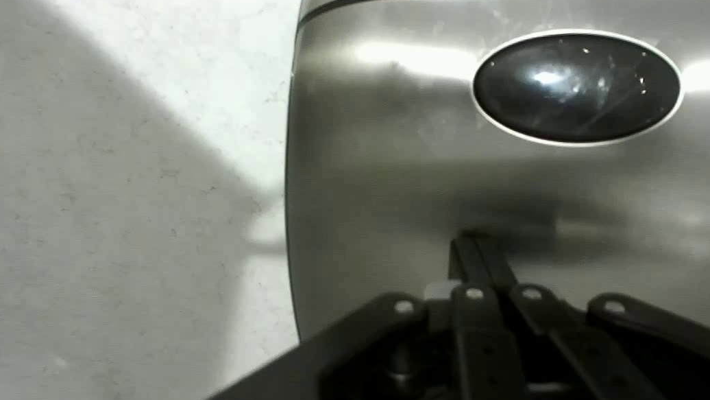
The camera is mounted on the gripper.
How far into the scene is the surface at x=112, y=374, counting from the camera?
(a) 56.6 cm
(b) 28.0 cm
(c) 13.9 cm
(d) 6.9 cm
(a) 56.6 cm
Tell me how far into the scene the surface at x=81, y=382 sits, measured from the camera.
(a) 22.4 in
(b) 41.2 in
(a) 22.4 in
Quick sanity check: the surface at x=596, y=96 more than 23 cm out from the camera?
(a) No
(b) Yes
(a) No
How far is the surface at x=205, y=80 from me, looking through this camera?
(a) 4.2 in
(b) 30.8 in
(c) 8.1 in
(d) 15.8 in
(d) 15.8 in
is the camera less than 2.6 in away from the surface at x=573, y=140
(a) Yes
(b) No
(b) No
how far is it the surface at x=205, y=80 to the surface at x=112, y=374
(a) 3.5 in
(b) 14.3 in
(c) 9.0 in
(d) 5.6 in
(b) 14.3 in
